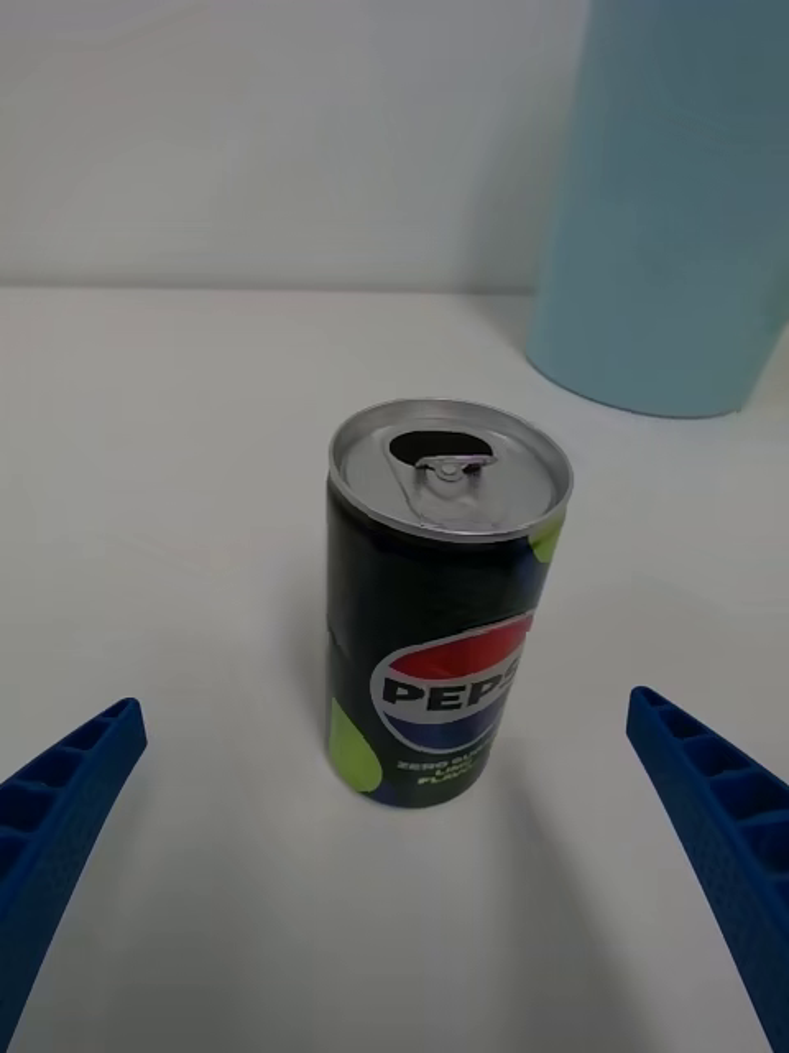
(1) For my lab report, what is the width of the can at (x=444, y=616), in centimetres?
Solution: About 4.7 cm.
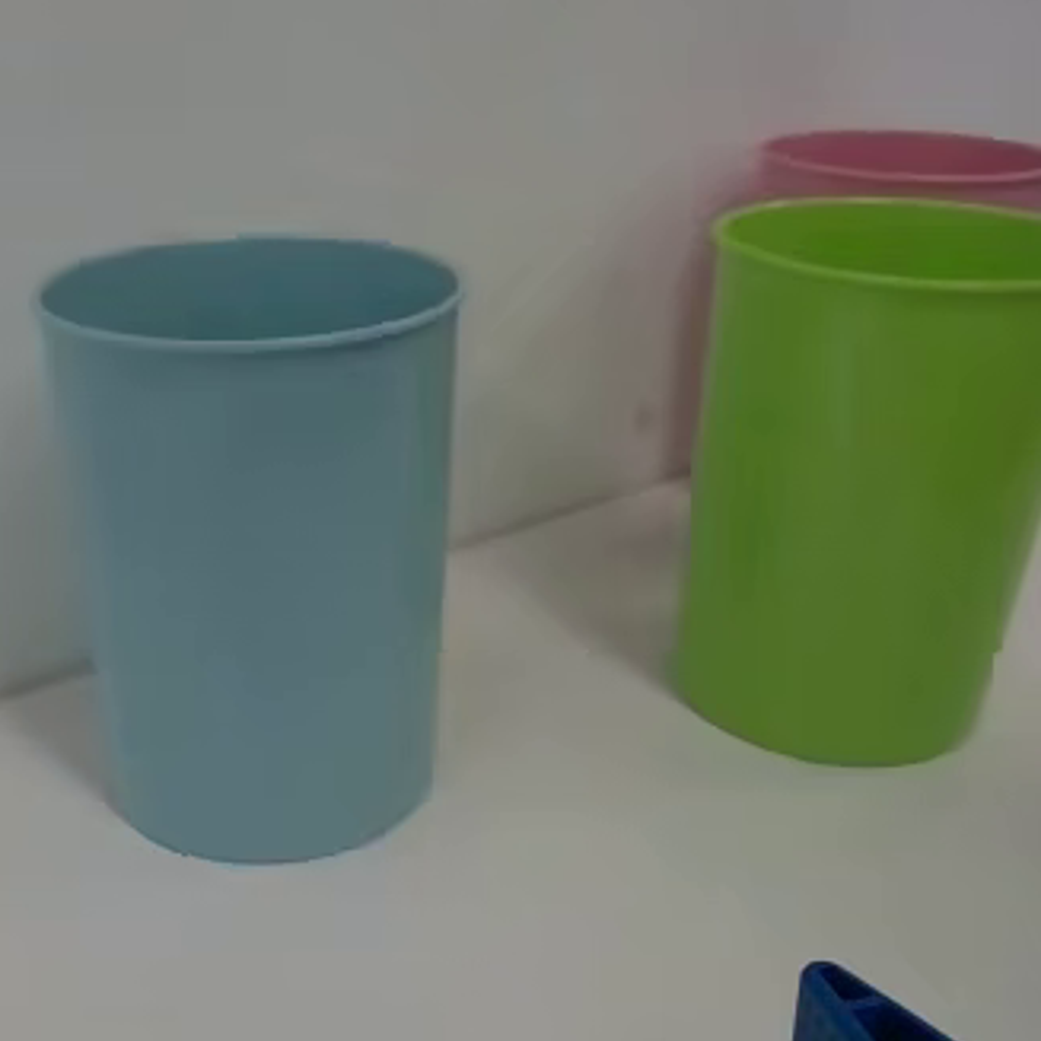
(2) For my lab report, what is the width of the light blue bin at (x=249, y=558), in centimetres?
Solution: About 14.2 cm.
